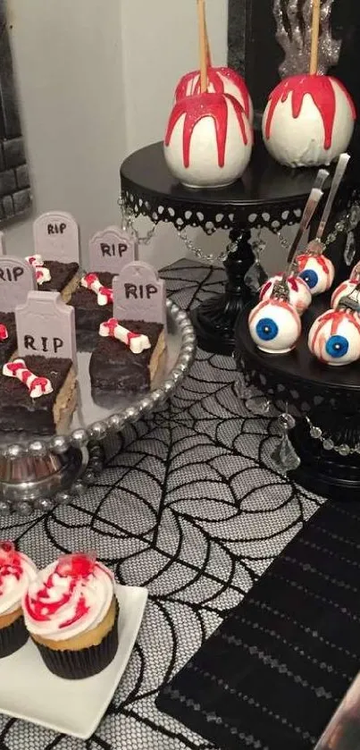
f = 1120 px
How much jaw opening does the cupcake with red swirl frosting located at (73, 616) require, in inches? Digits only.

2.4

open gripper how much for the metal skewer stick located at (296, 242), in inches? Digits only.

0.2

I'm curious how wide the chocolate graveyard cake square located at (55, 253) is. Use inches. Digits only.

1.9

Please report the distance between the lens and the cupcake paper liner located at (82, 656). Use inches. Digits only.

29.2

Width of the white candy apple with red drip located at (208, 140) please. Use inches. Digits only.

3.3

